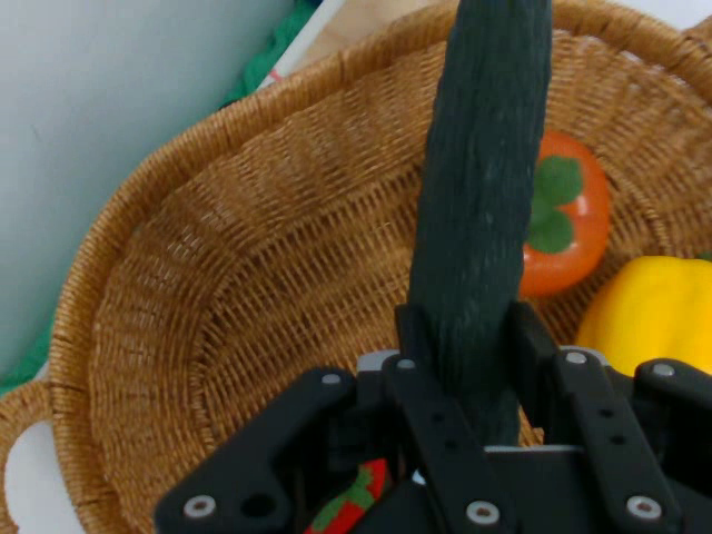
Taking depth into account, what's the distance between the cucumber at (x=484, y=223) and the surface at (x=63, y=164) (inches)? 15.0
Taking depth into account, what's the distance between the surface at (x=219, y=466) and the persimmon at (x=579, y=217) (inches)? 9.5
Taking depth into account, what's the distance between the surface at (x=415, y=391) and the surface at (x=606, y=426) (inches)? 1.4
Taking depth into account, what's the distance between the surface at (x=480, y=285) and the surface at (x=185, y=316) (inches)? 8.9
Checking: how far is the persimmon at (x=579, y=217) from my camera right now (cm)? 31.2
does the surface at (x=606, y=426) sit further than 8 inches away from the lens no
